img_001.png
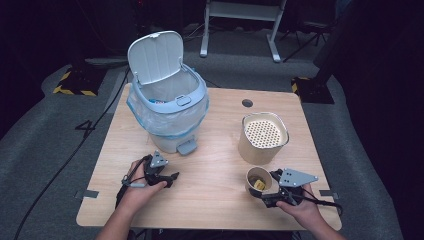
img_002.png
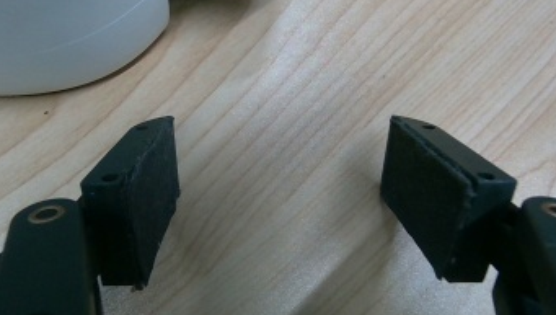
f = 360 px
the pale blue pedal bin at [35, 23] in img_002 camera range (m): 0.091
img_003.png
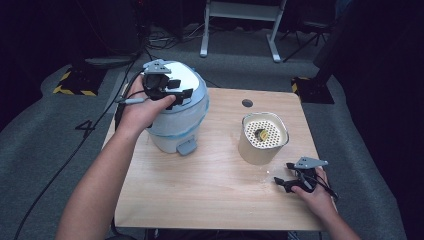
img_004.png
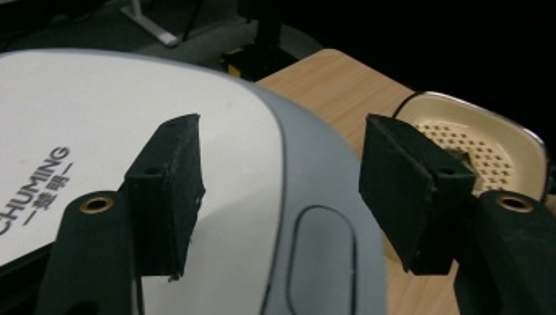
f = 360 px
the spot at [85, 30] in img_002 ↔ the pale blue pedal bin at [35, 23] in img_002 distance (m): 0.012
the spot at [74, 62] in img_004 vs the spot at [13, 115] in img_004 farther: spot at [74, 62] in img_004
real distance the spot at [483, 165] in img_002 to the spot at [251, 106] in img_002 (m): 0.073
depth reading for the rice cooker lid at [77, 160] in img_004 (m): 0.124
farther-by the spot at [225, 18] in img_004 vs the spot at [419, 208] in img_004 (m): 2.012
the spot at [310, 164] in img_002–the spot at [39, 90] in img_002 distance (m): 0.092
